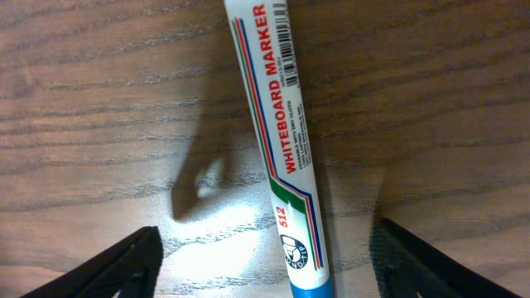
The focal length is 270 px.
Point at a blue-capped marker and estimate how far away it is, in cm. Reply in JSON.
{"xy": [258, 16], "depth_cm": 6.5}
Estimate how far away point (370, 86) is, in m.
0.082
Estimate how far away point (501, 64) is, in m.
0.075
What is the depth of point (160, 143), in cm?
9.8
